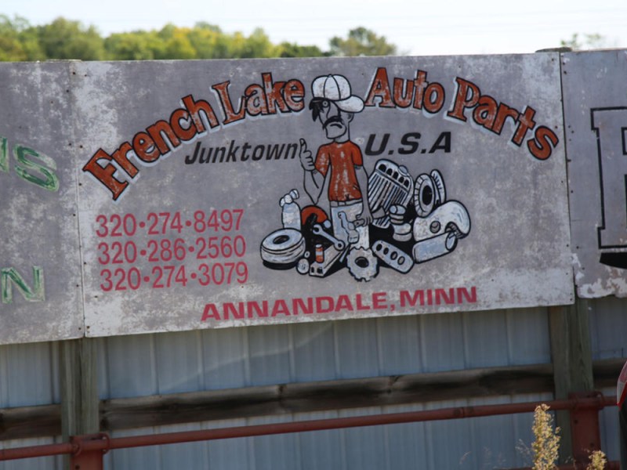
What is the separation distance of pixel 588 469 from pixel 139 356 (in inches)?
118

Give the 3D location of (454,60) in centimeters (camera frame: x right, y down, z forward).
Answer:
(96, -119, 628)

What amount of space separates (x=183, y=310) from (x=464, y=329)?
6.51ft

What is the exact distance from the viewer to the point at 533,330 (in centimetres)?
656

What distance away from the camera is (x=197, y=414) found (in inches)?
237

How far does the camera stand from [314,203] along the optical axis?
19.9 ft

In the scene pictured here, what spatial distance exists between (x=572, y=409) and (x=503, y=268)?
1.06m

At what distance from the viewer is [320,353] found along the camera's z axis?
6242 mm

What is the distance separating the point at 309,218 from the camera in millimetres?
6055

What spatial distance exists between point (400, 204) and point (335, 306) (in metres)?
0.81

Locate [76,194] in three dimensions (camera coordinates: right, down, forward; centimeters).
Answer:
(-148, -25, 576)

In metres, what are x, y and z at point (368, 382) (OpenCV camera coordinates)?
(0.37, 1.00, 6.24)

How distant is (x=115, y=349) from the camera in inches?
235

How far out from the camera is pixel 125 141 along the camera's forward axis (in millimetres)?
5835

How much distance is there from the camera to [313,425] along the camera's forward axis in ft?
18.8

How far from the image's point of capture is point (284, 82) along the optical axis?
6.07 metres

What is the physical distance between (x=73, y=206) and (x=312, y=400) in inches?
79.2

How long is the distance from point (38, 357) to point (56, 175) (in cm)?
118
